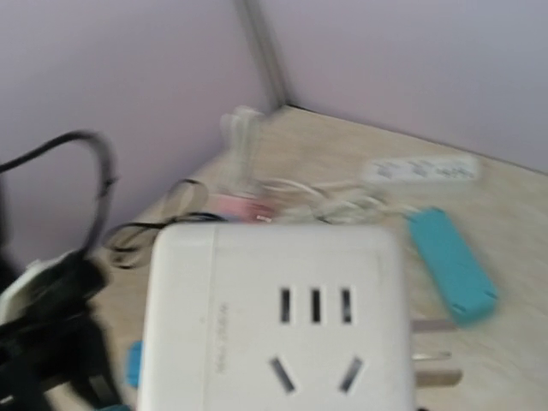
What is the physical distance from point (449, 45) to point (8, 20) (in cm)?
64.3

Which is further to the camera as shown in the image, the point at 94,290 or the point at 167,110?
the point at 167,110

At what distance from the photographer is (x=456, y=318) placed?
420 millimetres

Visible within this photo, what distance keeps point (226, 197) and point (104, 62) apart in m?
0.318

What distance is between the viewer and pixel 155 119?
79.0 centimetres

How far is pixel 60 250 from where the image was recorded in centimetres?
74.5

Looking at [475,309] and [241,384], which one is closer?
[241,384]

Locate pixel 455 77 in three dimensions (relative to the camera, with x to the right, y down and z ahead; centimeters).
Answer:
(26.1, -18.1, 57.5)

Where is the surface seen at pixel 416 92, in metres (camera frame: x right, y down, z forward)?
(0.228, -0.175, 0.647)

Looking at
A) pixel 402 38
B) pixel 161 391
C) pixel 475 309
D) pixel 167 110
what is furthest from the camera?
pixel 167 110

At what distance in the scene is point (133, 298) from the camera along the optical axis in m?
0.624

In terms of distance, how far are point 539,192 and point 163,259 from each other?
57.6 centimetres

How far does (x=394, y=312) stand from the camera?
87 millimetres

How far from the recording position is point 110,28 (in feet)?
2.220

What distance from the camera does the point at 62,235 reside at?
2.426ft

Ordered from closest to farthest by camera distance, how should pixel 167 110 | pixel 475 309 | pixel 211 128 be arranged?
1. pixel 475 309
2. pixel 167 110
3. pixel 211 128

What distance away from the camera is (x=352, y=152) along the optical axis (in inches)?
28.37

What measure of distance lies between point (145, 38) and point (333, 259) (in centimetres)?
73.9

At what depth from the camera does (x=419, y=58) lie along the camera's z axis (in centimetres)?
60.2

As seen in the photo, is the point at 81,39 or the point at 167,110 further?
the point at 167,110

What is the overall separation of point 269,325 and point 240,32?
84.8 centimetres

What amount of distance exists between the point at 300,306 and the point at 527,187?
0.566 metres

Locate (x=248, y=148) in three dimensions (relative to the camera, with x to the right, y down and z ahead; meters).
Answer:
(-0.031, -0.085, 0.641)
